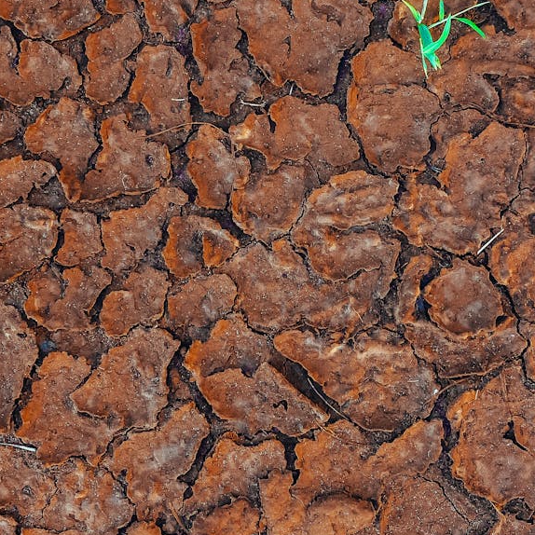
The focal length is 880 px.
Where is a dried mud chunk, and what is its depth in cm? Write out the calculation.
Location: (364, 375)
Endpoints: (275, 336), (429, 404)
Size in pixels = sqrt((429 - 275)**2 + (404 - 336)**2) = 168 px
Actual size ~ 8.1 cm
Depth = focal length * actual size / size in pixels = 880 * 8.1 / 168 = 42.4 cm
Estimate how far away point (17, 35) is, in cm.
43.1
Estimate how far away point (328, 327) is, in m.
0.423
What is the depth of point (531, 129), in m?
0.422
